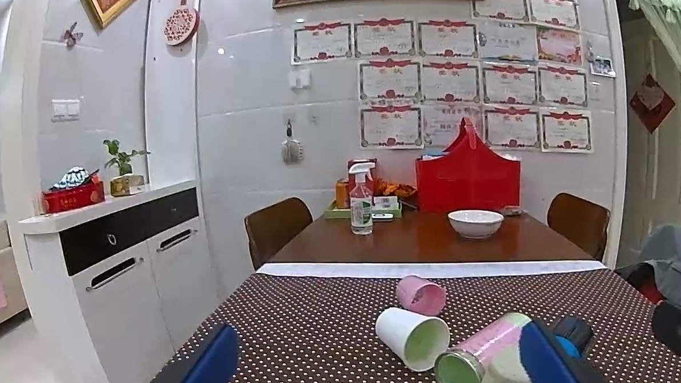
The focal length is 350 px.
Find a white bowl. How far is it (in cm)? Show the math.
Location: (474, 224)
Endpoints: (451, 224), (500, 224)
Apparent size = 500 - 451 = 49 px
Real size ≈ 14.7 cm
Distance = focal length · real size / apparent size = 350 · 14.7 / 49 = 105.0 cm
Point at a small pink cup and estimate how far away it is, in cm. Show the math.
Location: (423, 297)
Endpoints: (396, 288), (445, 304)
Apparent size = √((445 - 396)² + (304 - 288)²) = 52 px
Real size ≈ 8.5 cm
Distance = focal length · real size / apparent size = 350 · 8.5 / 52 = 57.2 cm
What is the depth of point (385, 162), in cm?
154.3
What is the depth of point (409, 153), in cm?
152.7
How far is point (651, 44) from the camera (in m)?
1.656
